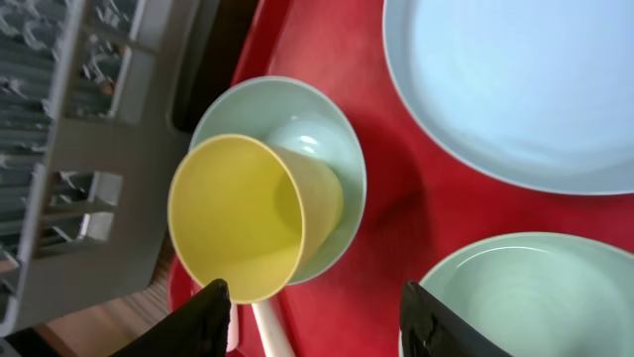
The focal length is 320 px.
Along the direction of approach, how far does the yellow cup lie ahead of the tips?
107 mm
In this picture, the white plate at pixel [511, 68] is left of the gripper or right?
right
how far is the yellow cup off the gripper centerline, left or right?
37 mm to the left
If the end effector travels 70 mm straight along where it's pointed, does it stop short of the white plate at pixel [511, 68]? (yes/no)
yes
How far above or below the gripper's pointing line is the white plate at pixel [511, 68] in the wrist camera image?
53 mm up
